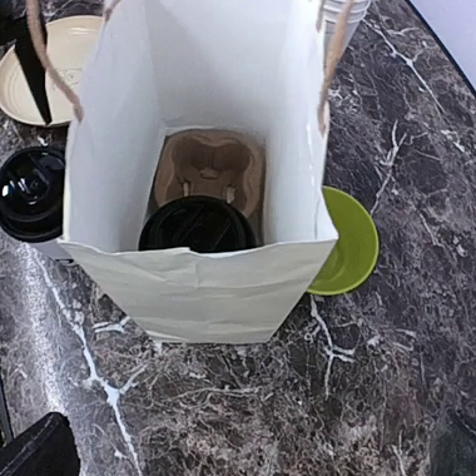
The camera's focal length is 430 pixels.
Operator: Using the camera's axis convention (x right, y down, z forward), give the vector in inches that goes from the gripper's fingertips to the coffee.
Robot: (-7.2, -3.1, 8.7)
